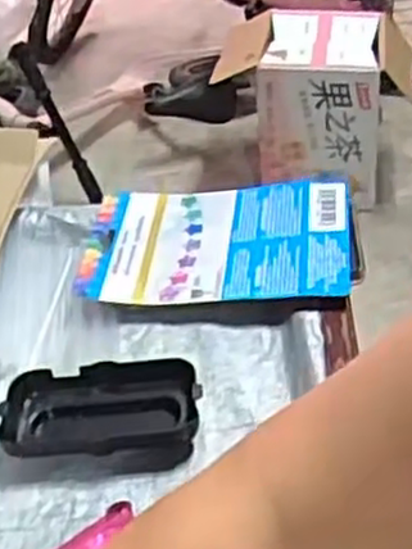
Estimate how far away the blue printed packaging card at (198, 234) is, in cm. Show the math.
Edges: (84, 249), (353, 237)
True size ≈ 18.7 cm
Size in pixels = √((353 − 84)² + (249 − 237)²) = 269 px
Focal length ≈ 900 px
Distance from the camera = focal length × true size / size in pixels = 900 × 18.7 / 269 = 62.6 cm
